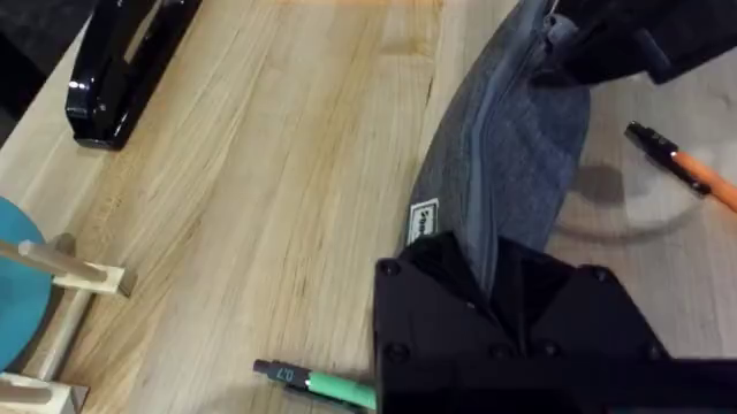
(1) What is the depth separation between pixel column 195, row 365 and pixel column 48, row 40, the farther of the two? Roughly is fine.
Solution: around 56in
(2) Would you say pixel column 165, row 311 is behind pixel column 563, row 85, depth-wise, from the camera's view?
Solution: yep
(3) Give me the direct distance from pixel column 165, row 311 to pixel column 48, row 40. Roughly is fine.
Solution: around 77in
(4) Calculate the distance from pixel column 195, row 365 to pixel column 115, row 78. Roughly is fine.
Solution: around 8in
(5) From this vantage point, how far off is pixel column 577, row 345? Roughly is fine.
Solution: around 5in
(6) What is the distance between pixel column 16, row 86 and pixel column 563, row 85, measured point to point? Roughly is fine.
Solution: around 56in
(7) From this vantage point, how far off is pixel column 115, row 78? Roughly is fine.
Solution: around 12in
